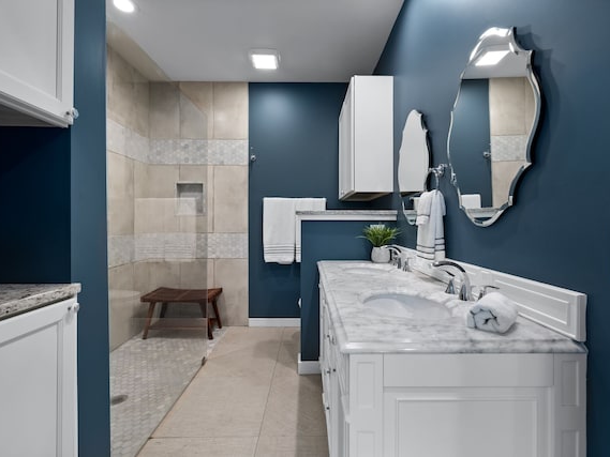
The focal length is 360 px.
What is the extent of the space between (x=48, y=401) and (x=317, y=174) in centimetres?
317

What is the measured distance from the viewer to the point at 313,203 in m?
3.75

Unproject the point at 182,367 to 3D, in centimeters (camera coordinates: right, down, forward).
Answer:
(-84, 95, 246)

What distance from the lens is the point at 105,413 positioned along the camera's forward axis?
4.55ft

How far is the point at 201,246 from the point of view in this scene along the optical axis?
2737 mm

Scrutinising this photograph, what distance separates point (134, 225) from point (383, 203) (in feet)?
7.11

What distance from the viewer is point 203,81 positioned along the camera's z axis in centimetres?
386

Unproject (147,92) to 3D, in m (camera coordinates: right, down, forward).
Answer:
(-0.99, -0.86, 2.26)

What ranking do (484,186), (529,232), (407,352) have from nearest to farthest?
(407,352), (529,232), (484,186)

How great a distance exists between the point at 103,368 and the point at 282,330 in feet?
8.14

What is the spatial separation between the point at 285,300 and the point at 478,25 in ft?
10.0

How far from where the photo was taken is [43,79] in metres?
1.01

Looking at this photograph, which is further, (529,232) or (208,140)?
(208,140)

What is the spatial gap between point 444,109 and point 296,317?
2699 mm

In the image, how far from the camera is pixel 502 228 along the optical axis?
1.26m

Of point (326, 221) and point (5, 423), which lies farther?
point (326, 221)

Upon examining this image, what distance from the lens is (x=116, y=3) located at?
2527 millimetres

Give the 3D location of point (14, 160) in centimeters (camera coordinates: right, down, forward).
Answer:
(-91, -22, 114)

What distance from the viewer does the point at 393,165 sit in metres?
2.79

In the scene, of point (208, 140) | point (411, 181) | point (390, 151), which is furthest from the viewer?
point (208, 140)

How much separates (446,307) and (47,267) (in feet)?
4.35

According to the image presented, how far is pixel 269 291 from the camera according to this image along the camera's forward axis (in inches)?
153

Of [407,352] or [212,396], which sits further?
[212,396]
